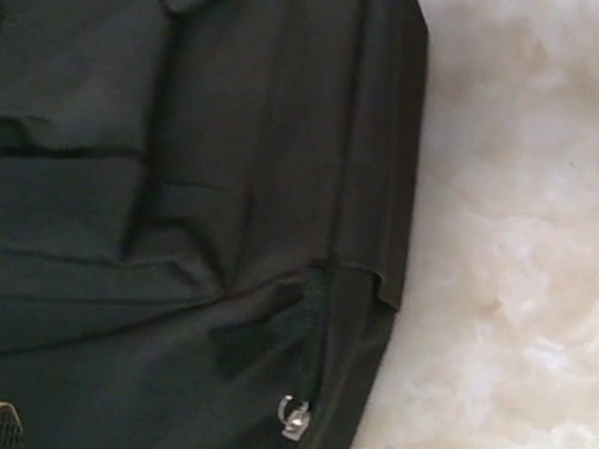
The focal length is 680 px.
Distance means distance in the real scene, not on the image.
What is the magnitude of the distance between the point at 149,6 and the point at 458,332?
0.216m

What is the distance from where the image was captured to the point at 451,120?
37.0cm

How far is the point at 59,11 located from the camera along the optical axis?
0.351 meters

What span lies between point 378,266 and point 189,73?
0.124 metres

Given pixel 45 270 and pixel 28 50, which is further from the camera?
pixel 28 50

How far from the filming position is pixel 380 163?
0.899ft

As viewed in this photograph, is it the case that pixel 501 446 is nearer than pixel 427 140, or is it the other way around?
pixel 501 446

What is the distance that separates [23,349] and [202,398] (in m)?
0.082

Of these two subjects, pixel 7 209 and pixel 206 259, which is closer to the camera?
pixel 206 259

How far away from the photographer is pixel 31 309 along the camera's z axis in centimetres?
29.2

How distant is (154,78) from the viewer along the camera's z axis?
0.302m

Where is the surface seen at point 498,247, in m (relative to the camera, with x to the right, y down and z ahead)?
(0.101, 0.012, 0.339)

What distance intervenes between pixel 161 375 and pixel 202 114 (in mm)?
109

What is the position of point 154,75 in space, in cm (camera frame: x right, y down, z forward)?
(-6.4, -6.6, 30.3)

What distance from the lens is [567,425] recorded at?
0.993 feet

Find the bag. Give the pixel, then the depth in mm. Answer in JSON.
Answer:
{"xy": [94, 227], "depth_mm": 283}

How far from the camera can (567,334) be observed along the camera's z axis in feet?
1.033

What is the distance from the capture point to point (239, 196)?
10.86 inches
